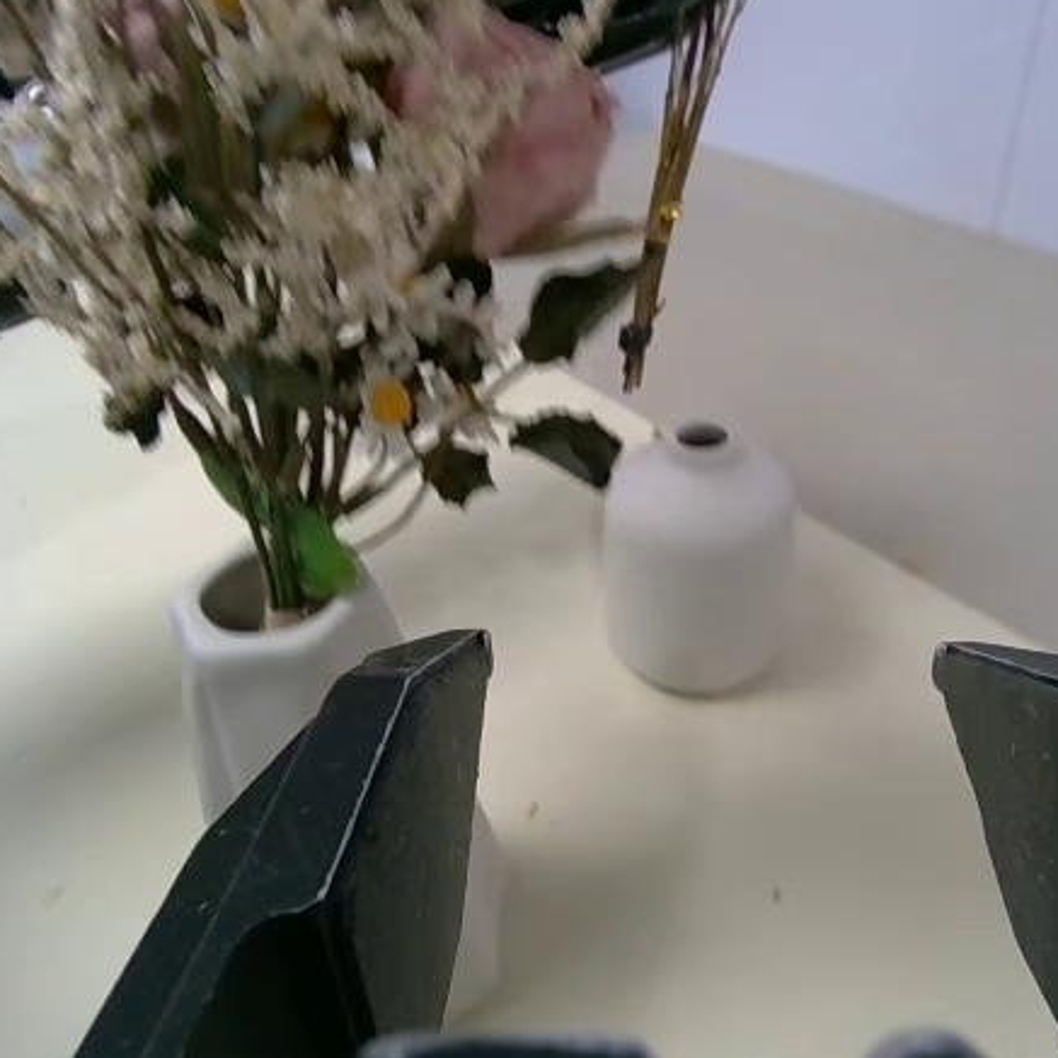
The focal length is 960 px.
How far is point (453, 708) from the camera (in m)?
0.088
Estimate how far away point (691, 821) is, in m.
0.322
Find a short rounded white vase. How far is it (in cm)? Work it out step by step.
Pixel: (698, 507)
Edge pixels: (691, 694), (704, 425)
Size in the image = sqrt((704 - 691)^2 + (694 - 425)^2) = 269 px
True size: about 10.1 cm
Depth = focal length * true size / size in the image = 960 * 10.1 / 269 = 36.0 cm
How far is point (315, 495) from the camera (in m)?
0.201
